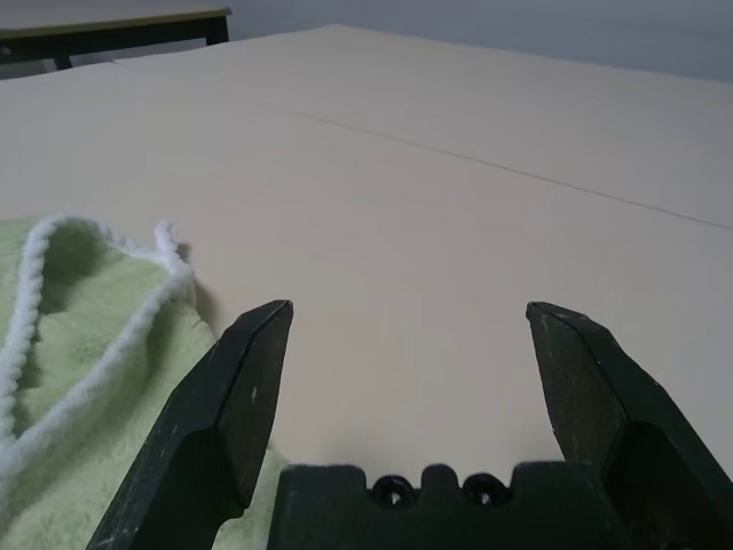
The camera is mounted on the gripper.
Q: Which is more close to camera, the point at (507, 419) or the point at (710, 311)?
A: The point at (507, 419).
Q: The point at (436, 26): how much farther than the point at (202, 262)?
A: 96.4 cm.
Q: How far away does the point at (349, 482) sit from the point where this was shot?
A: 6.4 cm.
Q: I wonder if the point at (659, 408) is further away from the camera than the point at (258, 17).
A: No.
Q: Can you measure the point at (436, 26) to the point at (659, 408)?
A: 136.6 cm.
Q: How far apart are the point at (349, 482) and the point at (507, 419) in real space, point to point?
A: 14.6 cm.
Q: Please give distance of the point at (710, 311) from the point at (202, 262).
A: 29.8 cm.
